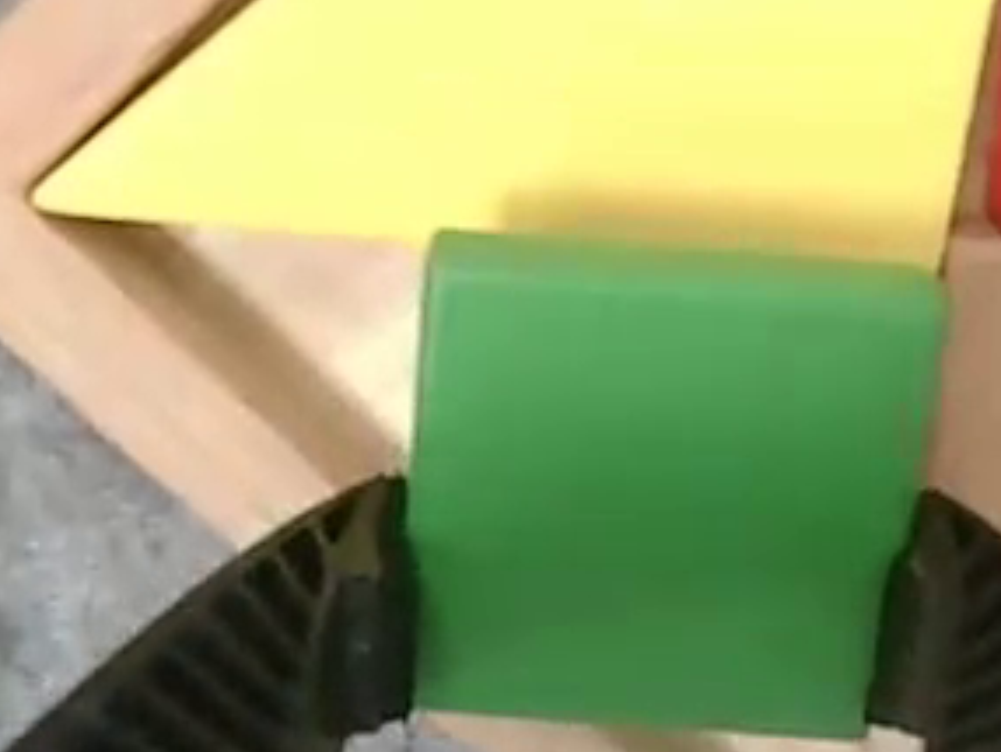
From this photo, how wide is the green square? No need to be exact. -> Around 35 mm, I'd say.
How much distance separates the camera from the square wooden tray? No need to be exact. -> That's 127 mm.
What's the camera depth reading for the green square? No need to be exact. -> 110 mm.
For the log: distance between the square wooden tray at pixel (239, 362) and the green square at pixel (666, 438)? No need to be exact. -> About 37 mm.
